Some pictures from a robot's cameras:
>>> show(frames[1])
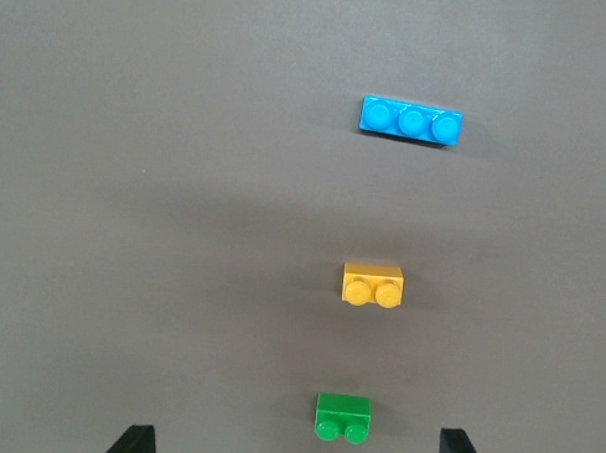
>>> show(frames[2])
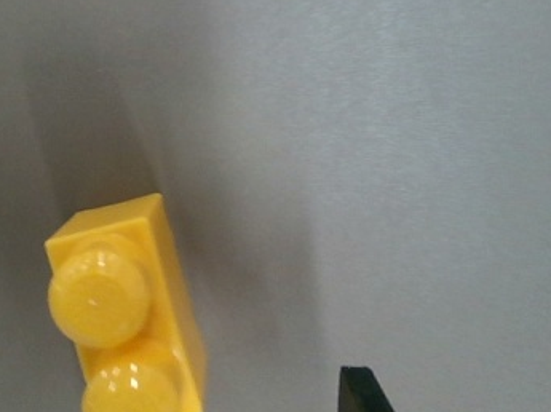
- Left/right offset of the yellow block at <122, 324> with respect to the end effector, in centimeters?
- 0.9 centimeters left
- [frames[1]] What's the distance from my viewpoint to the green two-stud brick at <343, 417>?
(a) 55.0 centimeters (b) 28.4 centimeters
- (a)
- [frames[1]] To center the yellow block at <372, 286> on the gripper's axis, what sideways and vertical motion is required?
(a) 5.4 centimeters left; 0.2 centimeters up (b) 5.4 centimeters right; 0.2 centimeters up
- (b)
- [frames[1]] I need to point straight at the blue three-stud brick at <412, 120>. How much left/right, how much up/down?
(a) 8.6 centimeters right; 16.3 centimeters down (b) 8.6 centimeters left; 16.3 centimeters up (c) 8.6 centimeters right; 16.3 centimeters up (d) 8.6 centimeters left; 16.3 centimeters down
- (c)
